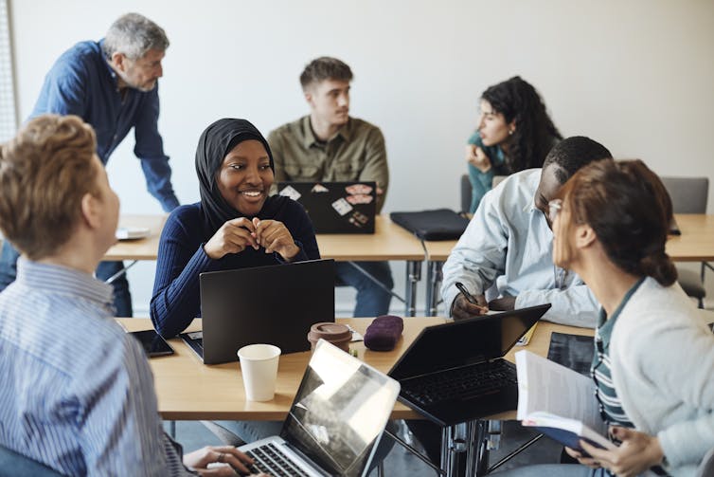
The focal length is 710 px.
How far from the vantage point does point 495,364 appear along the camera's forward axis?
1.70 meters

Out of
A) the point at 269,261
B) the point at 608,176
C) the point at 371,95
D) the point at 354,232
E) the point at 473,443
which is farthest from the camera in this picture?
the point at 371,95

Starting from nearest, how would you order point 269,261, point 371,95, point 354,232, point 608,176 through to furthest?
point 608,176 < point 269,261 < point 354,232 < point 371,95

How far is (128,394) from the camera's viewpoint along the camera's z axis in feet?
3.27

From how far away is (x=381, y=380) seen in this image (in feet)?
4.24

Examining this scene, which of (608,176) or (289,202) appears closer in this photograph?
(608,176)

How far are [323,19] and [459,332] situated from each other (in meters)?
2.84

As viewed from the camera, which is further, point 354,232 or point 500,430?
point 354,232

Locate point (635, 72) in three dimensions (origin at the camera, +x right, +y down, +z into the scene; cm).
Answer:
(161, -96, 412)

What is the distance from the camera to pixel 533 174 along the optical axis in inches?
89.8

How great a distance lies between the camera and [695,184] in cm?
362

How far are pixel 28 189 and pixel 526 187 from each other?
158cm

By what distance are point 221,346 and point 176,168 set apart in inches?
104

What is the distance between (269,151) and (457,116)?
2218 millimetres

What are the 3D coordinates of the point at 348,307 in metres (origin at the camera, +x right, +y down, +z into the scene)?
(-0.06, 0.42, 4.37)

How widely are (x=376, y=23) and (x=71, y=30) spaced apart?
5.52ft

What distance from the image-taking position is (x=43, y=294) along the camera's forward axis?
1.05 meters

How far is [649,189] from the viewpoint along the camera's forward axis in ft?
4.09

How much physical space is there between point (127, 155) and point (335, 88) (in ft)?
4.42

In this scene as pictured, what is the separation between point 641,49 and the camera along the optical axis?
4.10 metres

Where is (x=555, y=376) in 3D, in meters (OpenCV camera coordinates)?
(0.39, 0.27, 1.41)

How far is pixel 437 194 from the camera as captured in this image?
4.21 meters

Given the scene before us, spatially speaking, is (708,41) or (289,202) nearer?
(289,202)
